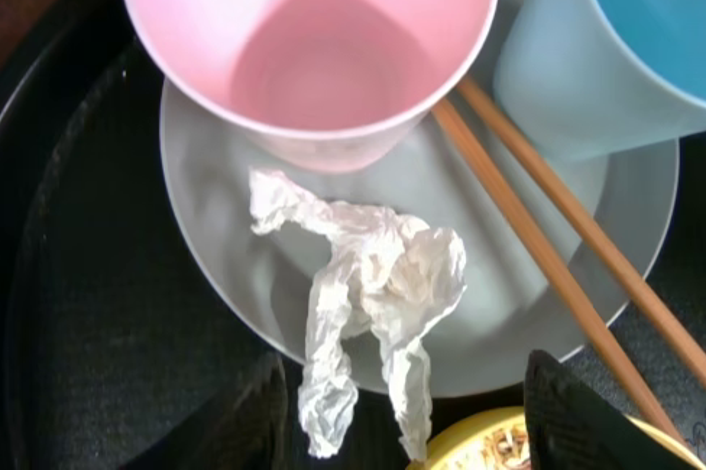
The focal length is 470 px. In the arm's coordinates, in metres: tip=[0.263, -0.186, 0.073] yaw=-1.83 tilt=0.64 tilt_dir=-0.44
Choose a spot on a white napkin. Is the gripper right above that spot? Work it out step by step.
White napkin: at (386, 287)
Going straight down, the gripper lands at: (386, 352)
Gap right in the image ~ 0.000 m
Gap up in the image ~ 0.019 m
Image right, in the arm's axes = (cos(yaw), sin(yaw)) = (cos(-1.83), sin(-1.83)) = (-0.256, -0.967)
Image up, in the arm's axes = (-sin(yaw), cos(yaw)) = (0.967, -0.256)
Move = gap right * image right + gap up * image up = 0.000 * (-0.256, -0.967) + 0.019 * (0.967, -0.256) = (0.018, -0.005) m
New position = tip + move = (0.263, -0.186) + (0.018, -0.005) = (0.281, -0.191) m
Distance to move = sqrt(0.018**2 + (-0.005)**2) = 0.019 m
Lined up (within 0.02 m)? 0.019 < 0.02, so yes
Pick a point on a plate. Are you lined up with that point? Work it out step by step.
Plate: at (509, 320)
Going straight down, the gripper lands at: (386, 352)
Gap right in the image ~ 0.051 m
Gap up in the image ~ 0.007 m
Image right, in the arm's axes = (cos(yaw), sin(yaw)) = (cos(-1.83), sin(-1.83)) = (-0.256, -0.967)
Image up, in the arm's axes = (-sin(yaw), cos(yaw)) = (0.967, -0.256)
Move = gap right * image right + gap up * image up = 0.051 * (-0.256, -0.967) + 0.007 * (0.967, -0.256) = (-0.006, -0.051) m
New position = tip + move = (0.263, -0.186) + (-0.006, -0.051) = (0.257, -0.237) m
Distance to move = sqrt((-0.006)**2 + (-0.051)**2) = 0.051 m
Lined up (within 0.02 m)? 0.051 >= 0.02, so no
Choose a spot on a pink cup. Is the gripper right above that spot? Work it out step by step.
Pink cup: at (316, 42)
Going straight down, the gripper lands at: (386, 352)
Gap right in the image ~ -0.027 m
Gap up in the image ~ 0.112 m
Image right, in the arm's axes = (cos(yaw), sin(yaw)) = (cos(-1.83), sin(-1.83)) = (-0.256, -0.967)
Image up, in the arm's axes = (-sin(yaw), cos(yaw)) = (0.967, -0.256)
Move = gap right * image right + gap up * image up = -0.027 * (-0.256, -0.967) + 0.112 * (0.967, -0.256) = (0.115, -0.003) m
New position = tip + move = (0.263, -0.186) + (0.115, -0.003) = (0.378, -0.189) m
Distance to move = sqrt(0.115**2 + (-0.003)**2) = 0.115 m
Lined up (within 0.02 m)? 0.115 >= 0.02, so no
